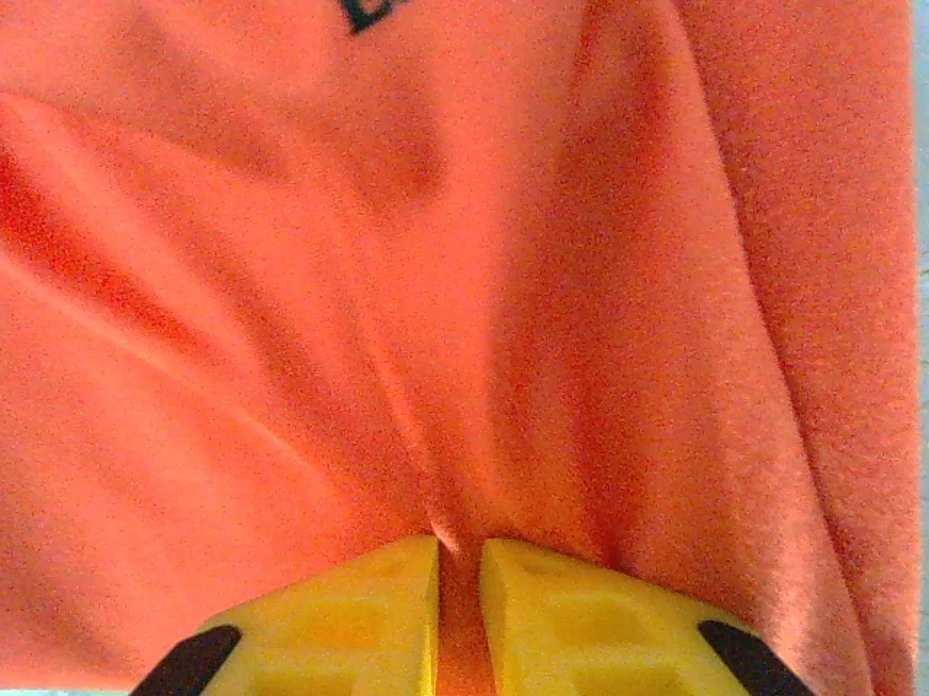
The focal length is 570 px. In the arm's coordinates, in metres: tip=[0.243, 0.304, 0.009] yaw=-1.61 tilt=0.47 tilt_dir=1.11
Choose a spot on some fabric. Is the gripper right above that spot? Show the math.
Fabric: pixel (546, 271)
Spot straight below the gripper: (466, 564)
Gap right in the picture ≈ 0.012 m
Gap up in the picture ≈ 0.049 m
Picture right, in the arm's axes = (cos(yaw), sin(yaw)) = (cos(-1.61), sin(-1.61)) = (-0.039, -0.999)
Picture up, in the arm's axes = (-sin(yaw), cos(yaw)) = (0.999, -0.039)
Move = gap right × picture right + gap up × picture up = 0.012 × (-0.039, -0.999) + 0.049 × (0.999, -0.039) = (0.048, -0.014) m
Goal = tip + move = (0.243, 0.304) + (0.048, -0.014) = (0.291, 0.290) m
Distance to move = √(0.048² + (-0.014)²) = 0.050 m
Lined up (within 0.02 m)? 0.050 ≥ 0.02, so no
